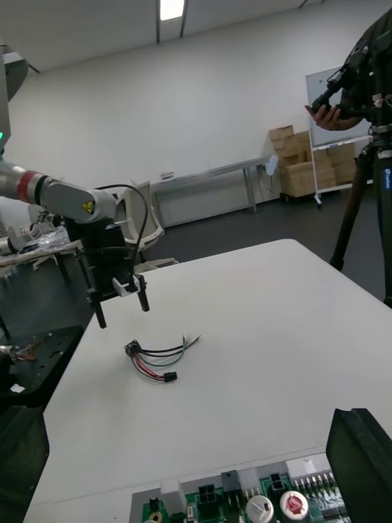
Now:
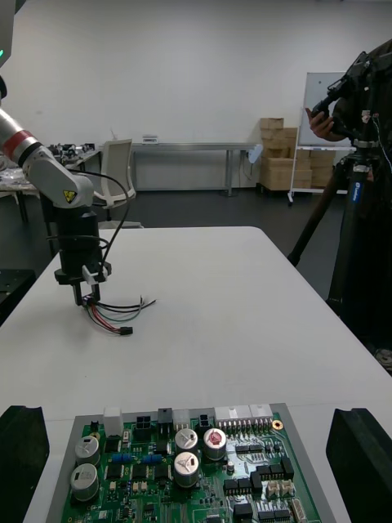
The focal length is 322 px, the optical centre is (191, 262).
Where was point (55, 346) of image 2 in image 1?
[108, 404]
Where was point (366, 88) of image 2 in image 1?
[371, 73]
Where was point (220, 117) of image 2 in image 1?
[229, 139]
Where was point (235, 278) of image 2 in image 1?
[279, 296]
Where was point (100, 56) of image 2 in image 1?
[107, 114]
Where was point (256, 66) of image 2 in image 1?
[253, 84]
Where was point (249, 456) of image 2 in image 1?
[341, 521]
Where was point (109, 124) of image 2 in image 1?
[126, 172]
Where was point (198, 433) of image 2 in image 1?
[273, 499]
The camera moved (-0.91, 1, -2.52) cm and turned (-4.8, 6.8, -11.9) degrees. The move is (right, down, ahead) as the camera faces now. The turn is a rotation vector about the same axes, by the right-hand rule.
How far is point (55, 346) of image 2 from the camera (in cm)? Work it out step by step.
In image 1: (108, 404)
Lens distortion: small
With the camera's turn undone = (108, 404) rotated by (4.8, -6.8, 11.9) degrees = (44, 354)
Shift in x = 44 − 55 = -11 px
Pixels from centre = 44 − 191 = -147 px
Depth = (focal length × move right − pixels from centre × move ahead) ÷ shift = (322 × (-0.91) − (-147) × (-2.52)) ÷ (-11) = (-293.02 − 370.44) ÷ (-11) = -663.46 ÷ (-11) = 60.3 cm
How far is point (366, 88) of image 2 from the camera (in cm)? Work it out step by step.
In image 1: (371, 73)
Lens distortion: small
With the camera's turn undone = (371, 73) rotated by (4.8, -6.8, 11.9) degrees = (367, 86)
Shift in y = 86 − 88 = -2 px, too small to triangulate
Depth ≈ 96.8 cm
